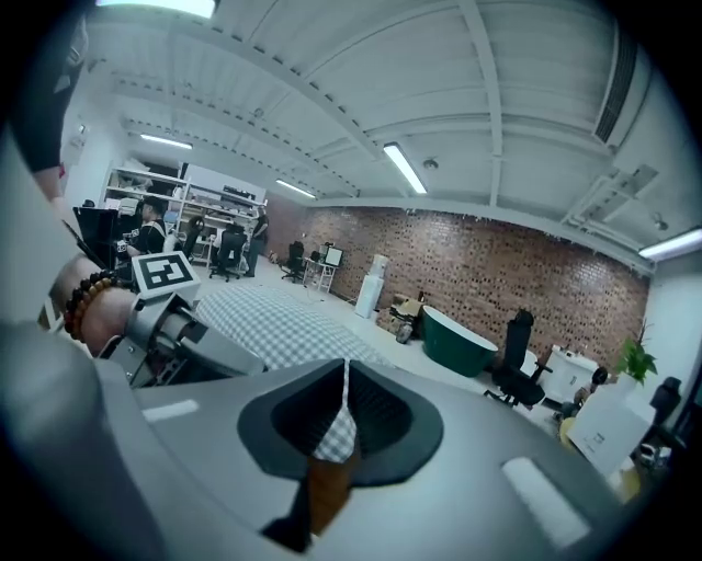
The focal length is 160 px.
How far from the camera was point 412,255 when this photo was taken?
3.15 metres

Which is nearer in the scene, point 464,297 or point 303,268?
point 464,297

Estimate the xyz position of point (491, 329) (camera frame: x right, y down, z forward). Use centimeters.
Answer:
(235.1, 87.6, 218.2)

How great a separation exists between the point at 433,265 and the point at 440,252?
27.5 cm

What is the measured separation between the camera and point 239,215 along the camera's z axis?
3.36m

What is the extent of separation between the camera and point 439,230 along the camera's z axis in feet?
9.42

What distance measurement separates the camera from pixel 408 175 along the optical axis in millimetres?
2120

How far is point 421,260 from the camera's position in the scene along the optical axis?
3040 mm

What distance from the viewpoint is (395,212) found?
346.0 cm

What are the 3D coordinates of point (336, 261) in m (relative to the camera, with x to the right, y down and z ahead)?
(-0.331, -0.374, 4.081)

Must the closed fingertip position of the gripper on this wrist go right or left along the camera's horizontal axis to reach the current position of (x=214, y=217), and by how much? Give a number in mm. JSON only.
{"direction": "left", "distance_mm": 3016}

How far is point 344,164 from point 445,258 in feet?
8.77

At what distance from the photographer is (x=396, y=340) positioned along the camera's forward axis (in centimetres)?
262.5

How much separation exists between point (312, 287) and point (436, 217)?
3.29m

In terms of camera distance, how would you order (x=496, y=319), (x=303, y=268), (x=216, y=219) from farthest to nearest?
(x=303, y=268), (x=216, y=219), (x=496, y=319)

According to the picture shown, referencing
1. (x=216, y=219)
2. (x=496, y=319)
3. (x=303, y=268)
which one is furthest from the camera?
(x=303, y=268)

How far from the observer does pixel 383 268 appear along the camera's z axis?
327.7 centimetres

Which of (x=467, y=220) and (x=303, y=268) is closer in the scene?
(x=467, y=220)

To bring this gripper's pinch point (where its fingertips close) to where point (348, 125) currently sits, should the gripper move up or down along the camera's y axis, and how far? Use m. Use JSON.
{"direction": "up", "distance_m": 2.104}

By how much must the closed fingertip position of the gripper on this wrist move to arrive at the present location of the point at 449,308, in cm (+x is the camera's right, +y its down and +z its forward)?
(176.7, 51.5, 255.2)

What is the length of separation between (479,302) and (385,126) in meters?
3.09

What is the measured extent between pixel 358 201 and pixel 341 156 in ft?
4.63

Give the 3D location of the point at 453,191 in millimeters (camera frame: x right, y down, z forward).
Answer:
(2017, -1657, 2712)

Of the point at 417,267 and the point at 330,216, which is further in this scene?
the point at 330,216

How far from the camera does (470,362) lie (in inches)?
73.62

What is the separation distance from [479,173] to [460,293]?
1984mm

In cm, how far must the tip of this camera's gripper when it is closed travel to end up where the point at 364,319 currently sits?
319.0
